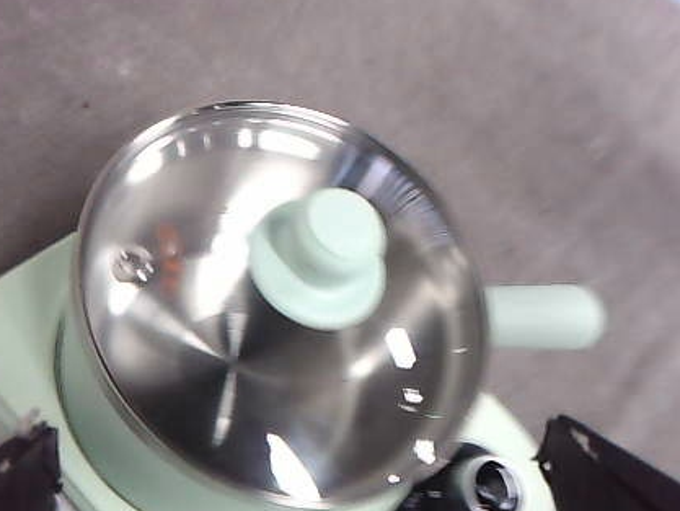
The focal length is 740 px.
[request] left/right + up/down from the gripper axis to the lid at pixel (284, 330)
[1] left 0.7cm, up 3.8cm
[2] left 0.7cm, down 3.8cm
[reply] [2]
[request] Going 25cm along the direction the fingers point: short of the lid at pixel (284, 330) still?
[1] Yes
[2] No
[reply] [2]
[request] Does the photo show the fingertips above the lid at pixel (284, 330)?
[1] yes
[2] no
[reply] [2]
